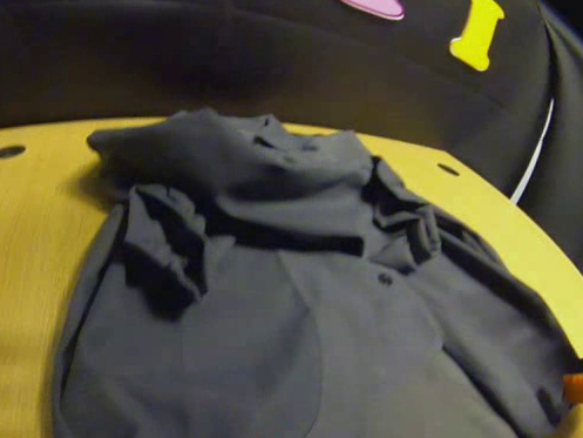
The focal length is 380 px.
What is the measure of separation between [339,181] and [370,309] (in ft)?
0.44

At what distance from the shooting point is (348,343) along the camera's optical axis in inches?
10.63

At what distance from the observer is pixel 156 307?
24.7cm

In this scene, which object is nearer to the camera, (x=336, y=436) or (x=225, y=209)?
(x=336, y=436)

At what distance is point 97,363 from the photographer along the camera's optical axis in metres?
0.19

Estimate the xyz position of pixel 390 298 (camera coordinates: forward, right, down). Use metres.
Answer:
(0.325, 0.092, 0.072)

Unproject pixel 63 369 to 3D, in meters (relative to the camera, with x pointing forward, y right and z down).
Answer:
(0.178, -0.134, 0.102)

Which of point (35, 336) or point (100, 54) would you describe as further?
point (100, 54)

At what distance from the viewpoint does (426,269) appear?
1.207ft

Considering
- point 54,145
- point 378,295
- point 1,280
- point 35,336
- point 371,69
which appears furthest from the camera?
point 371,69

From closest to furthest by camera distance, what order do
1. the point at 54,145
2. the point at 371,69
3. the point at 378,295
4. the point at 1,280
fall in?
the point at 1,280 → the point at 378,295 → the point at 54,145 → the point at 371,69

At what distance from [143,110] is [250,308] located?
0.50 metres

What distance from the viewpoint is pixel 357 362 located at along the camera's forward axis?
0.26 meters

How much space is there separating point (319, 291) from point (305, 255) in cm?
4.8

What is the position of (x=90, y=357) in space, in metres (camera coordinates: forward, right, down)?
(0.192, -0.121, 0.097)

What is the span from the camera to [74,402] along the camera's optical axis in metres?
0.16

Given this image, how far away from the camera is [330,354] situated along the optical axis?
255 millimetres

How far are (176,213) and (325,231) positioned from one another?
0.13 metres

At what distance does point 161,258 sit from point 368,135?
668 mm

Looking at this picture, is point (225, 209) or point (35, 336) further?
point (225, 209)

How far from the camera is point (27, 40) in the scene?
16.51 inches

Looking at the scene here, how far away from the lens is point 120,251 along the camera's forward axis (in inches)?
10.98

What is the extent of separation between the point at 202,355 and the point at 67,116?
56.5 cm
